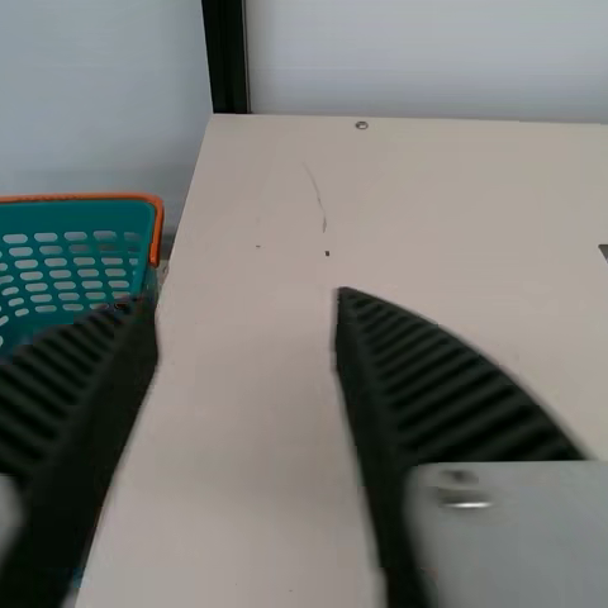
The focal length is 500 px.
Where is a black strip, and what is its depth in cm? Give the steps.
Position in the image: (229, 53)
Opposite edges: (208, 57), (246, 55)
Size in pixels = √((246 - 208)² + (57 - 55)²) = 38 px
True size ≈ 4.1 cm
Depth = focal length · true size / size in pixels = 500 · 4.1 / 38 = 53.9 cm
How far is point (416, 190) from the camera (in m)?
0.467
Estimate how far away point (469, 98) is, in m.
0.574
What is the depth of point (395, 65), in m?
0.552
